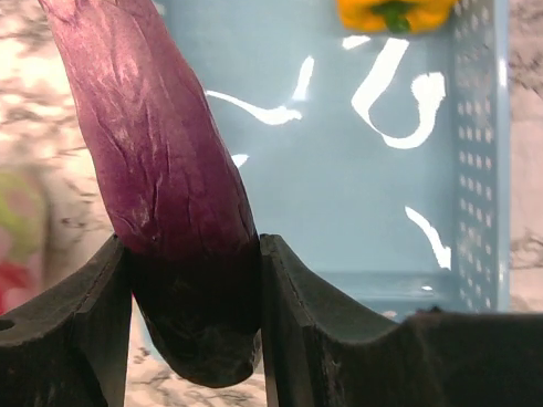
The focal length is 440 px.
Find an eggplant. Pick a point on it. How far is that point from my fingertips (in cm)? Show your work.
Where the fingertips would meet: at (206, 242), depth ≈ 14.9 cm
Eggplant: at (174, 196), depth ≈ 11.4 cm
Forward = object depth - fingertip depth = 11.4 - 14.9 = -3.5 cm
Right of the fingertips ≈ -0.7 cm
Down from the fingertips ≈ -1.7 cm
Total distance = √(forward² + right² + down²) = √((-3.5)² + (-0.7)² + (-1.7)²) = 4.0 cm
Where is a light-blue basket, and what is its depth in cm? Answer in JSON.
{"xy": [368, 144], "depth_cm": 30.2}
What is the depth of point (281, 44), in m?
0.309
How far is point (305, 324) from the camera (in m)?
0.071
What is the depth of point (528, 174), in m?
0.278
